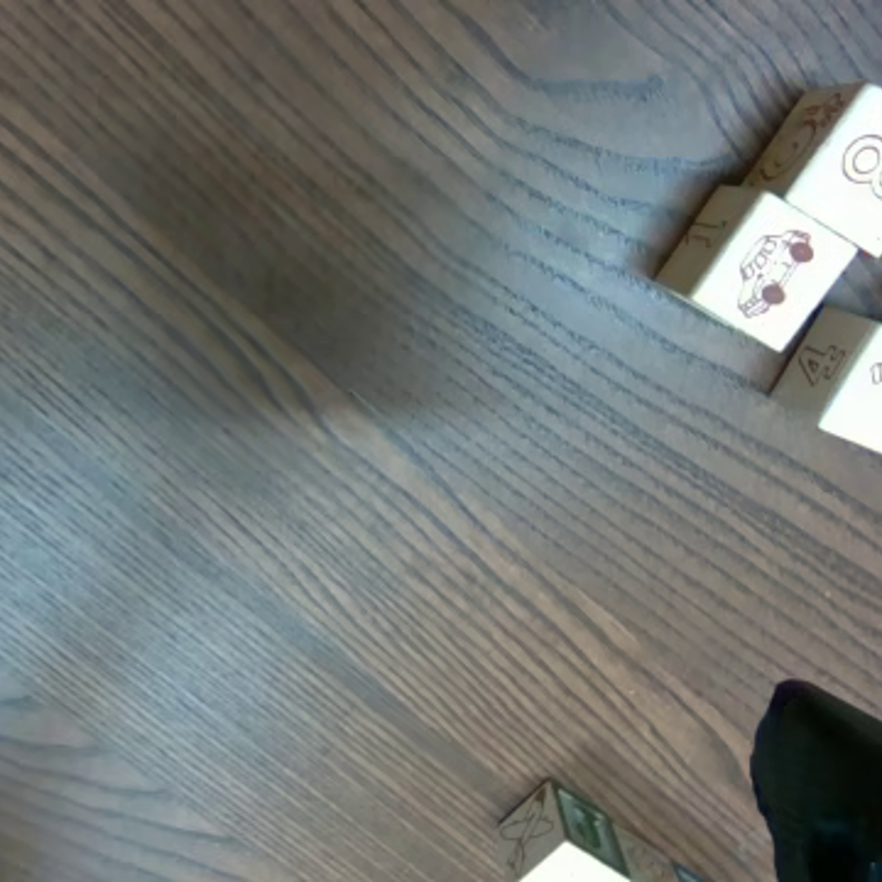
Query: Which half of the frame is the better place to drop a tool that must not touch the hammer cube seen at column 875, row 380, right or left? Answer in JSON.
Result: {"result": "left"}
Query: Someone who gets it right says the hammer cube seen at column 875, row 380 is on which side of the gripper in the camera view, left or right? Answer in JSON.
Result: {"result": "right"}
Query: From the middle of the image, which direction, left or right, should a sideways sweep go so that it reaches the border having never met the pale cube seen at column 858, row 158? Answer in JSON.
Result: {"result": "left"}
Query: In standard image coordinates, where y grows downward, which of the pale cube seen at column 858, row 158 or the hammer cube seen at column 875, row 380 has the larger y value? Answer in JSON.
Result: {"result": "the hammer cube"}
